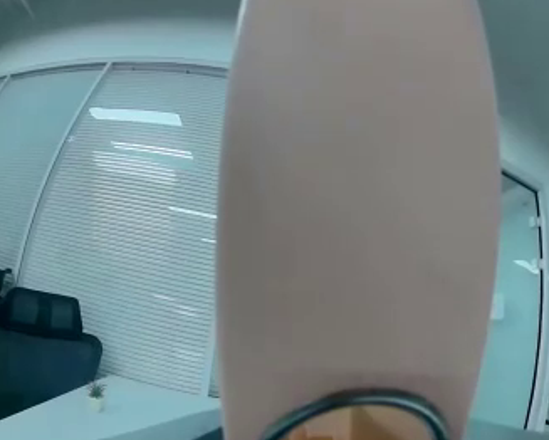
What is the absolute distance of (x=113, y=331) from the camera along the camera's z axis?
942 mm

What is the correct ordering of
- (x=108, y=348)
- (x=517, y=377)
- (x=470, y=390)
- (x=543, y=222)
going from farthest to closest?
(x=543, y=222), (x=517, y=377), (x=108, y=348), (x=470, y=390)

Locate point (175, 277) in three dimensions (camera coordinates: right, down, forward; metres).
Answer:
(-0.420, 0.230, 1.031)

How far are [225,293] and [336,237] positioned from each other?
2.6 centimetres

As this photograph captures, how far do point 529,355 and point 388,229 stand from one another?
2190 mm

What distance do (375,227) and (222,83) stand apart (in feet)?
5.227

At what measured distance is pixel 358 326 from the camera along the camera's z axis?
47 mm

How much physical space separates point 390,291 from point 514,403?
2191 millimetres

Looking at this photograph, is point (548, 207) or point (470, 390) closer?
point (470, 390)

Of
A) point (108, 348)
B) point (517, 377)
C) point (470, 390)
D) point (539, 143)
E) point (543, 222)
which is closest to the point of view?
point (470, 390)

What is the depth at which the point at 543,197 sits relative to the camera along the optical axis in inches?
53.33

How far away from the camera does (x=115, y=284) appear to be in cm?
101.1

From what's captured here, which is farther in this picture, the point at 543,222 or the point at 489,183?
the point at 543,222

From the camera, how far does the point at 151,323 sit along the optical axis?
0.963 meters

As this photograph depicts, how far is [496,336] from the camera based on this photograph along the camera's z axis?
1294 mm

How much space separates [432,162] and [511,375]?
7.187ft

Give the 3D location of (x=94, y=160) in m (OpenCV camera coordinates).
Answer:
(-0.911, -0.331, 1.211)

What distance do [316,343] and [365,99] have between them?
2.10 inches

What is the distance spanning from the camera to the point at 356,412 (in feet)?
0.148

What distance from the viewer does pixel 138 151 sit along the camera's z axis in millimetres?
1230

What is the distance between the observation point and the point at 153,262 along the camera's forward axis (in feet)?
3.442

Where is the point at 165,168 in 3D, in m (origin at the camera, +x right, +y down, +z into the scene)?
(-0.514, -0.250, 1.202)

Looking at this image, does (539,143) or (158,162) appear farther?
(539,143)
